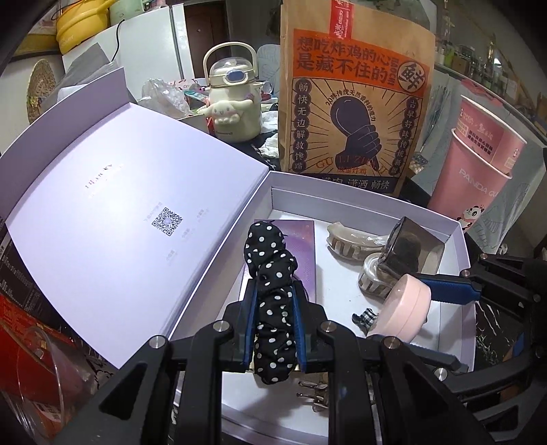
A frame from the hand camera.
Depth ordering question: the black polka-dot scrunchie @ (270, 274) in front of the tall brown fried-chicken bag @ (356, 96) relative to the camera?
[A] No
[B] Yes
B
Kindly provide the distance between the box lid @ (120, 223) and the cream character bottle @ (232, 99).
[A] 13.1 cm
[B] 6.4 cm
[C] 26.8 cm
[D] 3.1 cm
C
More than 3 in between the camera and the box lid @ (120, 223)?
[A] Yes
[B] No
A
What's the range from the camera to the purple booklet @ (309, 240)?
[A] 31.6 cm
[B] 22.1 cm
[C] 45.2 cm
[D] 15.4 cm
D
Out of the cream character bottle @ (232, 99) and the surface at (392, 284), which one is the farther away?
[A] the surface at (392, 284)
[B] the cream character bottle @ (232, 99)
B
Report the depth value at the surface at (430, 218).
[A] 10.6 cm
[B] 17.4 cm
B
